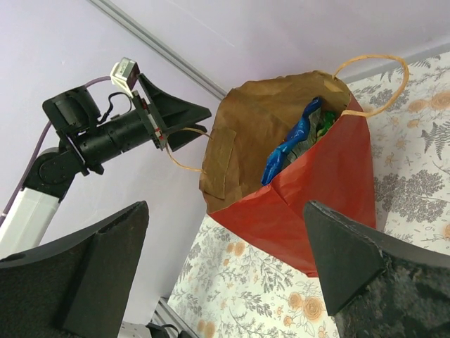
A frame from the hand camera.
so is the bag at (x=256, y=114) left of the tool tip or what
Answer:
no
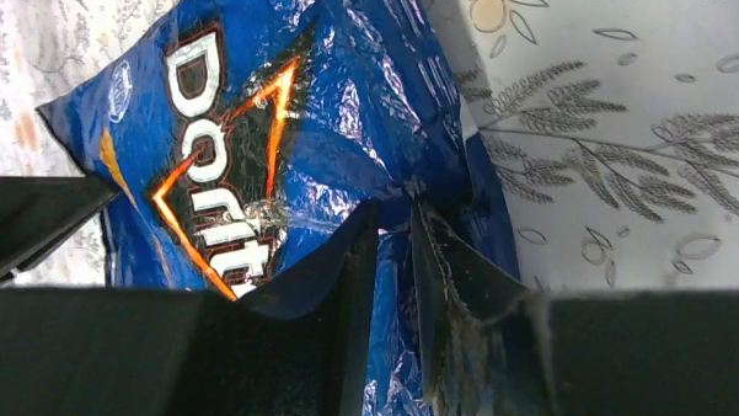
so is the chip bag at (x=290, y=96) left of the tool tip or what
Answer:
yes
